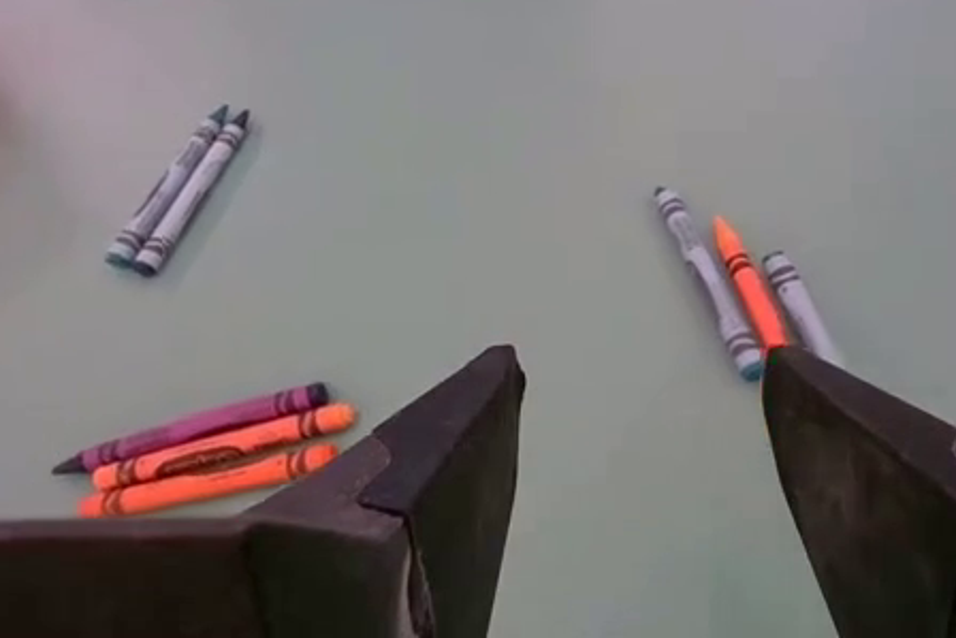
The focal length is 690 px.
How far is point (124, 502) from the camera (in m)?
0.223
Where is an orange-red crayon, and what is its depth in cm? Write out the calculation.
Pixel: (227, 447)
Edge pixels: (95, 483), (353, 414)
Apparent size = sqrt((353 - 95)^2 + (483 - 414)^2) = 267 px
Real size: about 8.9 cm
Depth = focal length * real size / apparent size = 690 * 8.9 / 267 = 23.0 cm
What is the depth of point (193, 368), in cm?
25.3
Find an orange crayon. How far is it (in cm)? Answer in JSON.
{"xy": [745, 276], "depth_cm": 23.5}
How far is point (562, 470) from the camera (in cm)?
21.6
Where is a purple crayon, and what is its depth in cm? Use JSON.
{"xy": [308, 395], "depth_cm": 22.7}
